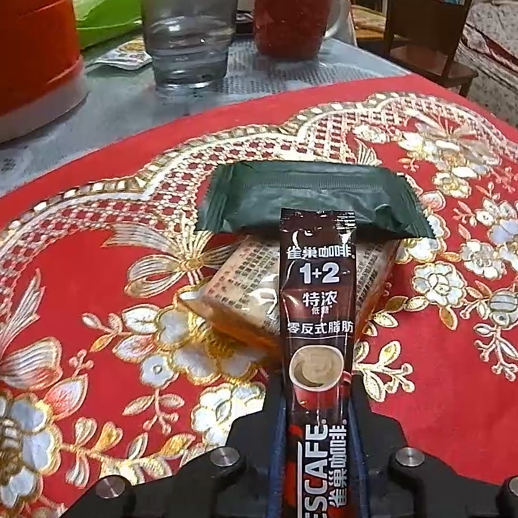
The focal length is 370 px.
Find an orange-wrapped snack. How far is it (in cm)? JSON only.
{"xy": [246, 290], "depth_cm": 13.3}
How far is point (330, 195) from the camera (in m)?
0.155
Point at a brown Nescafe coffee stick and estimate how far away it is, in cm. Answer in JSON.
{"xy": [318, 387], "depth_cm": 10.8}
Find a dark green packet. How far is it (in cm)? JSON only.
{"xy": [312, 196], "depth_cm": 15.3}
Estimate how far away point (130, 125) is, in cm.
24.5
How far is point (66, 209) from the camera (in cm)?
17.7
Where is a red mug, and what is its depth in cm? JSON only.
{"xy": [293, 16], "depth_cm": 29.8}
